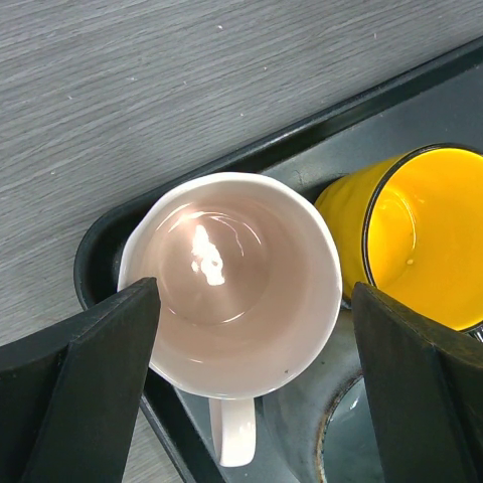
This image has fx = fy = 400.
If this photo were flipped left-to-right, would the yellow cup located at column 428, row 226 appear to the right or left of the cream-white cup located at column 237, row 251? Left.
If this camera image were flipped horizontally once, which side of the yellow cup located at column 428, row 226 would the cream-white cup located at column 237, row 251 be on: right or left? Right.
